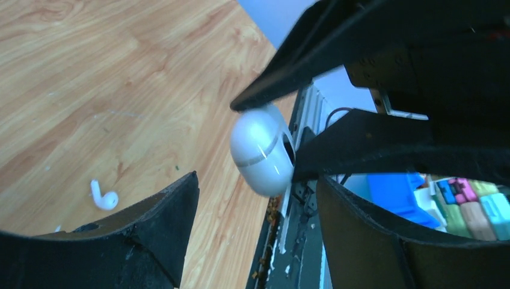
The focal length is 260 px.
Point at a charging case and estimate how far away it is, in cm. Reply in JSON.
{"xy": [263, 153], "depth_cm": 12.2}
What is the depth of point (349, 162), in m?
0.139
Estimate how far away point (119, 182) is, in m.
0.262
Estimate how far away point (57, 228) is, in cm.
21.2
